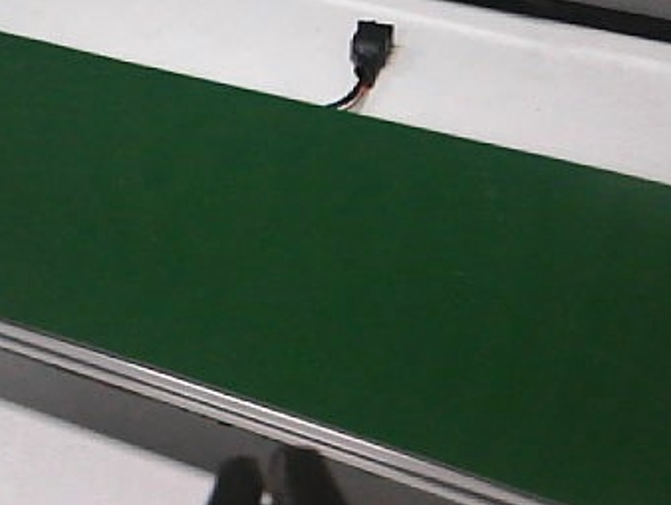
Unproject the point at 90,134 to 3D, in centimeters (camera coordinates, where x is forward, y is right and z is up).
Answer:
(42.3, -10.7, 5.2)

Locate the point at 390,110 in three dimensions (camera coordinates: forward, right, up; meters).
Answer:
(0.528, 0.029, 0.076)

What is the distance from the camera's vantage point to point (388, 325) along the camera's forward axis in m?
0.36

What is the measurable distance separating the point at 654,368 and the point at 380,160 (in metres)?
0.14

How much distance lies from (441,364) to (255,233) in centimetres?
9.2

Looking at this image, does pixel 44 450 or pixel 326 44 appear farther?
pixel 326 44

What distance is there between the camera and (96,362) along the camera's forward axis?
357 mm

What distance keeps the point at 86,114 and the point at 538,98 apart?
0.24 m

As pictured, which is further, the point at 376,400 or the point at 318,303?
the point at 318,303

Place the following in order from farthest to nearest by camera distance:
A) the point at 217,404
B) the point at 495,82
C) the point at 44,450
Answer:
the point at 495,82 > the point at 44,450 > the point at 217,404

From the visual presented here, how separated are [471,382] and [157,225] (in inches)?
5.47

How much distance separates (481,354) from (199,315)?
10.4 centimetres

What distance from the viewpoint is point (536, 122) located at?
1.702 feet

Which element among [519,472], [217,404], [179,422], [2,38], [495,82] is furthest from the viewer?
[495,82]

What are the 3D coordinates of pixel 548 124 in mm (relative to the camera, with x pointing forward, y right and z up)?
(519, 110, 66)

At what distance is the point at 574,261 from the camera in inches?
14.74

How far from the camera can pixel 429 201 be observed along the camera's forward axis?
0.39 m

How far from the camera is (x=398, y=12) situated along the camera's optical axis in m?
0.58

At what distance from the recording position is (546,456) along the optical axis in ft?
1.07

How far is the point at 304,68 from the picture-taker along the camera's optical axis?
1.807 ft

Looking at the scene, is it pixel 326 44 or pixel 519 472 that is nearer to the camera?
pixel 519 472

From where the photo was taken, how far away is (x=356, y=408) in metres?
0.34
